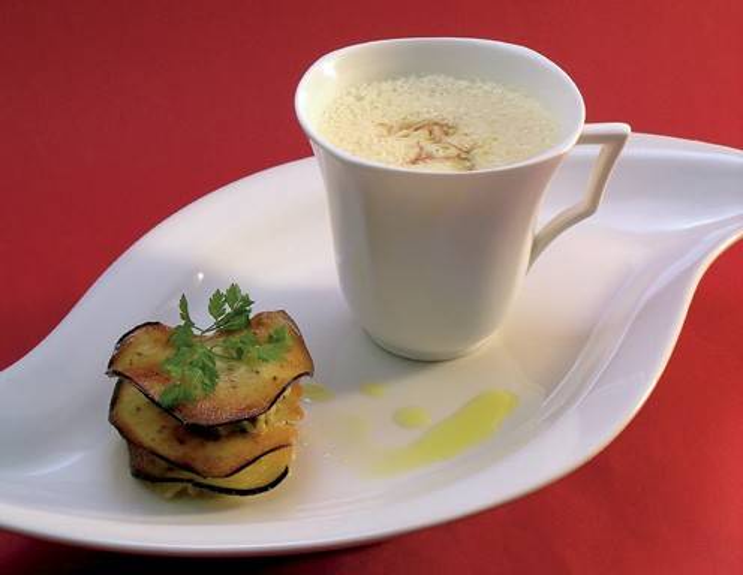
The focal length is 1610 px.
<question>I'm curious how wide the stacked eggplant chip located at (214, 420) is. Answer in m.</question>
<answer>about 0.052 meters</answer>
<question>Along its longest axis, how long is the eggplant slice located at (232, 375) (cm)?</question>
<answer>about 5.5 centimeters</answer>
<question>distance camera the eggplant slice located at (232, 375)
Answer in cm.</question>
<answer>about 44.1 centimeters</answer>
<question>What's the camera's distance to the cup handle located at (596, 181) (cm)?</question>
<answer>about 48.0 centimeters</answer>
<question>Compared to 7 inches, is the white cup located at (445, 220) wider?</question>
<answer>no</answer>
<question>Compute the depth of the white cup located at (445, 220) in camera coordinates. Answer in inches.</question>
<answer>about 17.6 inches</answer>
